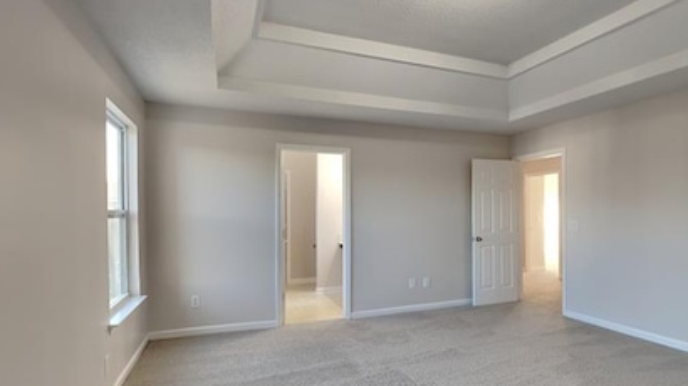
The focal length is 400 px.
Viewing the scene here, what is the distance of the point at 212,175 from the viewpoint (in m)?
4.08

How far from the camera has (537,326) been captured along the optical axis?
4.06 meters

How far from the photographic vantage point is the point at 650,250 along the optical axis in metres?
3.69

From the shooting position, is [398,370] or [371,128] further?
[371,128]

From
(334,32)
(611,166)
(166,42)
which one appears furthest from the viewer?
(611,166)

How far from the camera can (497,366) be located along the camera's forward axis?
9.85 ft

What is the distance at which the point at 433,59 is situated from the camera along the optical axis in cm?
379

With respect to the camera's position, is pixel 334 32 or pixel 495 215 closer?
pixel 334 32

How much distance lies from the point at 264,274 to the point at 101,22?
2631 millimetres

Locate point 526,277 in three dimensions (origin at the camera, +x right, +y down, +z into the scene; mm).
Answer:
(3397, 1604, 7150)

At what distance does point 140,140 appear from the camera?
12.0 feet

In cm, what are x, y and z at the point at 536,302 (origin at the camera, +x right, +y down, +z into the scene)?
(260, 150, 515)

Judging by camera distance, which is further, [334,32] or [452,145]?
[452,145]

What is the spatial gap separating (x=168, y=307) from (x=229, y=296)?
566mm

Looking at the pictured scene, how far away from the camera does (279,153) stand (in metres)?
4.31

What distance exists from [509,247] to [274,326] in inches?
131

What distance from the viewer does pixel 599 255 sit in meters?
4.18

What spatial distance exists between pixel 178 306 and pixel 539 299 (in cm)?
461

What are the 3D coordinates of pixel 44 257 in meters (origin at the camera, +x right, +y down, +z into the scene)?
(-1.24, 0.28, 1.69)

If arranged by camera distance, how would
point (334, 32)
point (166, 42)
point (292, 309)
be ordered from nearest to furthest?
point (166, 42), point (334, 32), point (292, 309)

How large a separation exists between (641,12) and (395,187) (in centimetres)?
275

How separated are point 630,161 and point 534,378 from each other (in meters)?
2.50

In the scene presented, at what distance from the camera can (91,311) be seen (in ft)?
7.21
